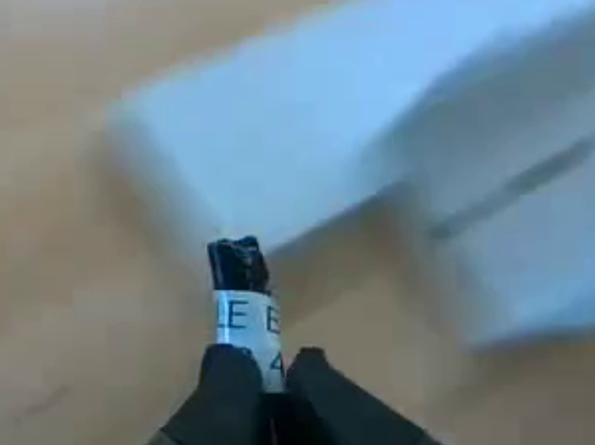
Quick one: how much further out is the spot at (317, 126) than the white label seen at (243, 314)? Round it.
Answer:
5 centimetres
I want to know how far the spot at (158, 398) is from the camera. Round it.
Answer:
12 centimetres
How far is it from the white label seen at (243, 314) over to the spot at (158, 398)? Round it.
Answer:
3 centimetres
From this vantage point, how far off is the spot at (476, 257)? Round it.
Answer:
15 centimetres
